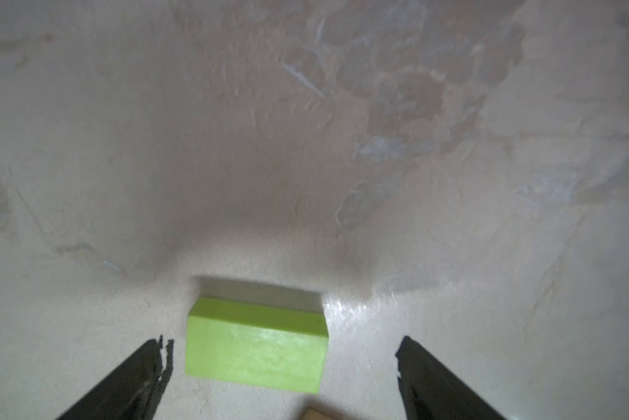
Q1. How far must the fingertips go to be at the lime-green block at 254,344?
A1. Roughly 1.6 cm.

